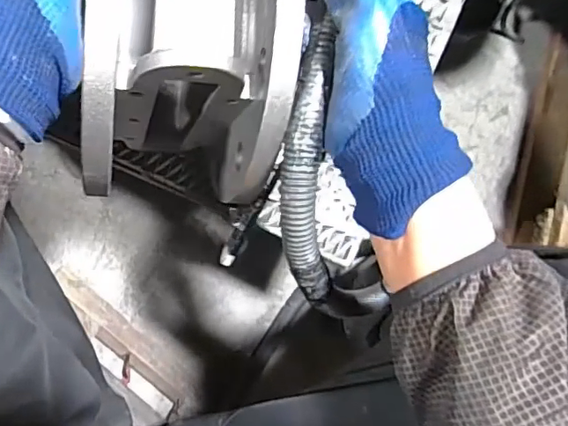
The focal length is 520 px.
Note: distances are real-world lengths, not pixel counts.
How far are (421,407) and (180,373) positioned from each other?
44.8 cm

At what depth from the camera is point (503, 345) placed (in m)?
0.249

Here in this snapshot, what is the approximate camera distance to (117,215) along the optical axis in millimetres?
655

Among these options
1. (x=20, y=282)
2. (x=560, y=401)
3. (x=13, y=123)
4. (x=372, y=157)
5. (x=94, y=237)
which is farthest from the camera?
(x=94, y=237)

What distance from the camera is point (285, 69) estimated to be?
0.904 feet

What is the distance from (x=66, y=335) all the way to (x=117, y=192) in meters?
0.300

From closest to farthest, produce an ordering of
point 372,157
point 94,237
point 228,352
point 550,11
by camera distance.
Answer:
point 372,157
point 94,237
point 228,352
point 550,11

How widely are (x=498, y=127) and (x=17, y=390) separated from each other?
73.0 cm

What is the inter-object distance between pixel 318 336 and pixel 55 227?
1.215ft

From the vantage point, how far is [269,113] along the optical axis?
285mm

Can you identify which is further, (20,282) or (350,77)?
(20,282)

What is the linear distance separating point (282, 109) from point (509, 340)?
15.0 centimetres

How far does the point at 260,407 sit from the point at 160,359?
30.8 centimetres

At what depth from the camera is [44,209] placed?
0.619 metres

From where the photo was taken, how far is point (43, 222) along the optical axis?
0.623 m

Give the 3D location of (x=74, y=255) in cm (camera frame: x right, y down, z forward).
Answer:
(-27.3, 5.6, 64.4)

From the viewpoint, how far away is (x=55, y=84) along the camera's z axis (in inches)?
8.85

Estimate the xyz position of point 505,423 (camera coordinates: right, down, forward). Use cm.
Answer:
(8.9, 8.6, 24.9)

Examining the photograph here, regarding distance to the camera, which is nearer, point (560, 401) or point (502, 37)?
point (560, 401)

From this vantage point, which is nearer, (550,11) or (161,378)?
(161,378)

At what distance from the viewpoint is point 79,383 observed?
14.31 inches

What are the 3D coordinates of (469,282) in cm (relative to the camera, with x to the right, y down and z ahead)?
(8.3, 3.1, 26.7)

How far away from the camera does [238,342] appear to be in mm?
723
